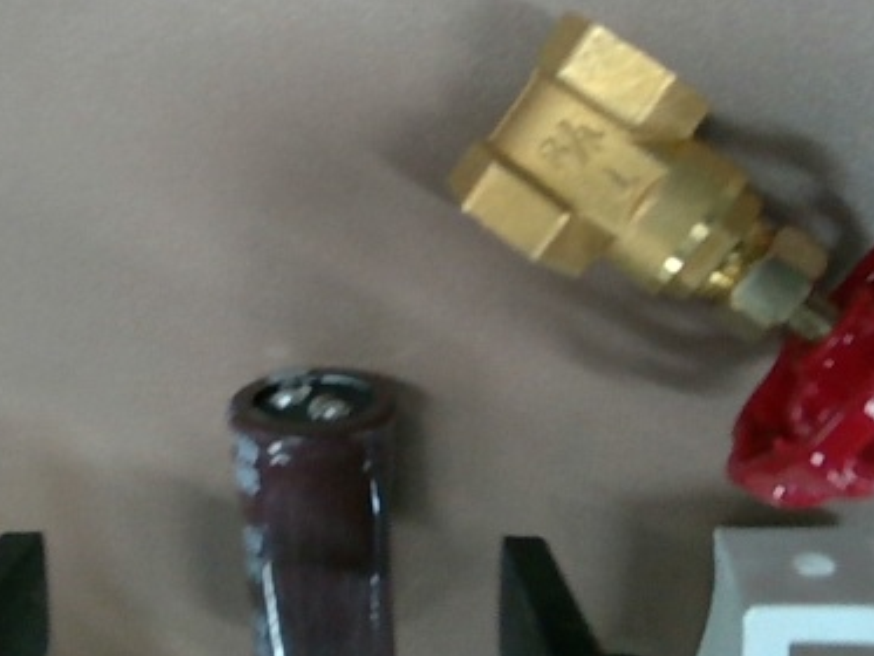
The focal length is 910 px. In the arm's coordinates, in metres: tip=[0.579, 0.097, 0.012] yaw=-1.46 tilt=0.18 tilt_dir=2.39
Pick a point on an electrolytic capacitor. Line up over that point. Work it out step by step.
Electrolytic capacitor: pixel (322, 561)
Where the gripper would land: (271, 596)
Offset right in the picture: about 0.010 m
Offset up in the picture: about 0.012 m
Picture right, in the arm's axes = (cos(yaw), sin(yaw)) = (cos(-1.46), sin(-1.46)) = (0.111, -0.994)
Picture up, in the arm's axes = (-sin(yaw), cos(yaw)) = (0.994, 0.111)
Move = offset right * picture right + offset up * picture up = 0.010 * (0.111, -0.994) + 0.012 * (0.994, 0.111) = (0.013, -0.009) m
Goal = tip + move = (0.579, 0.097) + (0.013, -0.009) = (0.592, 0.088) m
Length of the move = sqrt(0.013^2 + (-0.009)^2) = 0.016 m
Lined up already (within 0.02 m)? 0.016 < 0.02, so yes
